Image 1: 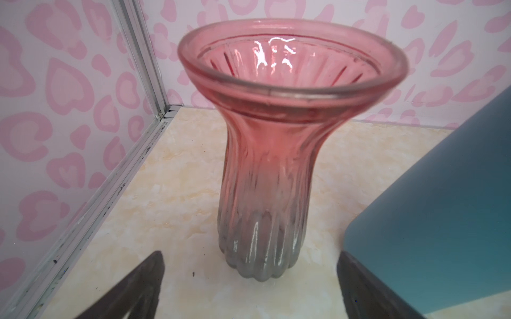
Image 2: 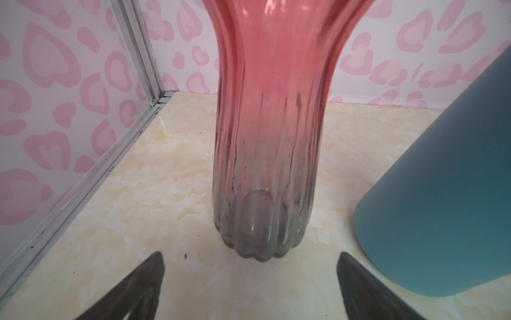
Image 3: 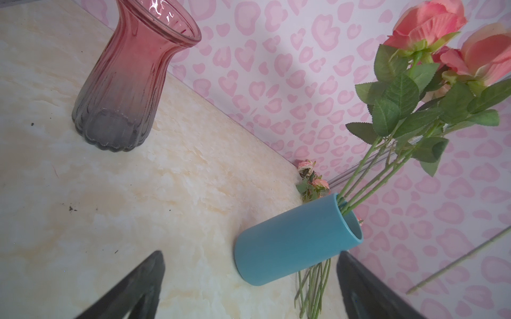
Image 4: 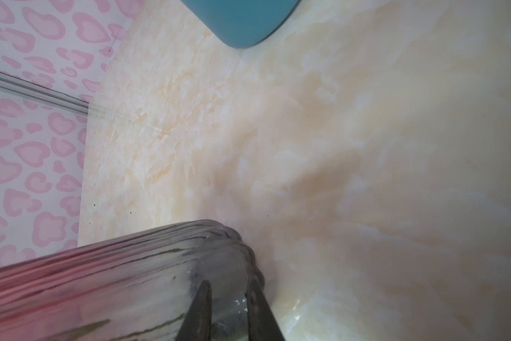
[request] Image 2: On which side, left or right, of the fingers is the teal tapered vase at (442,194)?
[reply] right
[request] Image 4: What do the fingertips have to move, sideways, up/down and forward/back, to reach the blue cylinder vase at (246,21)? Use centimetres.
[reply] 1.6 cm to the right / 11.7 cm up / 11.8 cm forward
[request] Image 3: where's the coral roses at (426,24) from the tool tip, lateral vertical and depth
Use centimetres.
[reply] 23.2 cm to the right / 12.9 cm up / 21.3 cm forward
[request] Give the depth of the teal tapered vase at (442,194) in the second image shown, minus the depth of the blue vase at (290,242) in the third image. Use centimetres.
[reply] -16.0 cm
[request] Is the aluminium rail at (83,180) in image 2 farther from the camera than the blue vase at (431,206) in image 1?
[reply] yes
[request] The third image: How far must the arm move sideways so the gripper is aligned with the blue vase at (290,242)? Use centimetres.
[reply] 6.7 cm to the right
